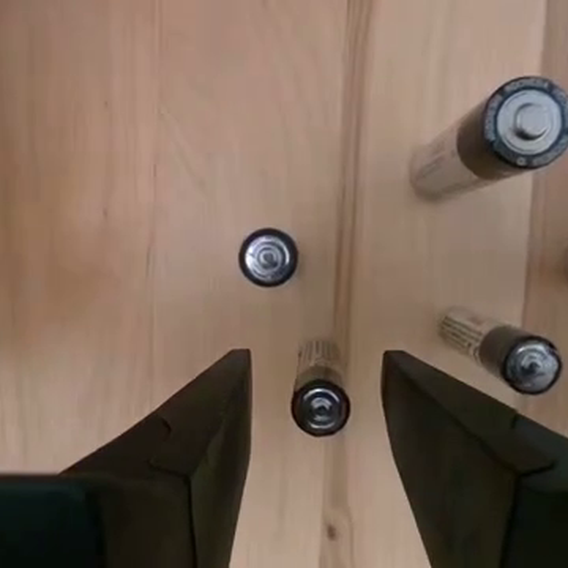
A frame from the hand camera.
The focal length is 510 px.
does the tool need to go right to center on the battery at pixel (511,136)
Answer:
yes
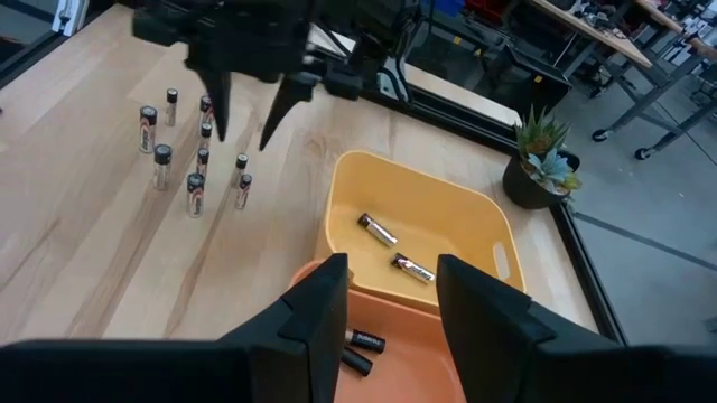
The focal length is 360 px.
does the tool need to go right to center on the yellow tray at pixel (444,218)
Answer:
yes
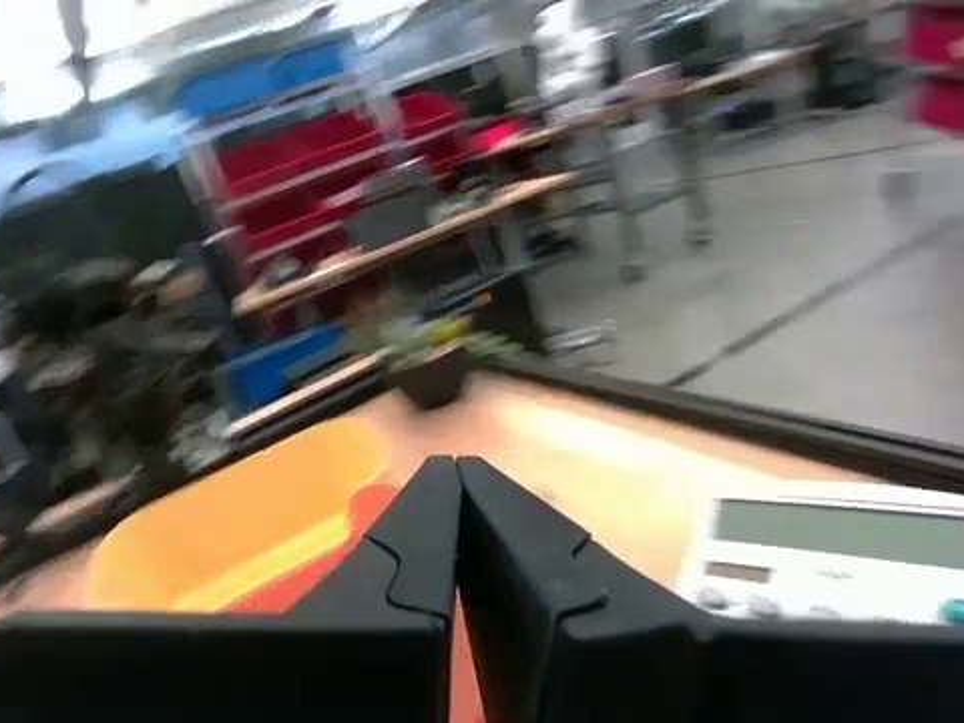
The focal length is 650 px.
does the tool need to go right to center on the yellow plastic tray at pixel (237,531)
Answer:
no
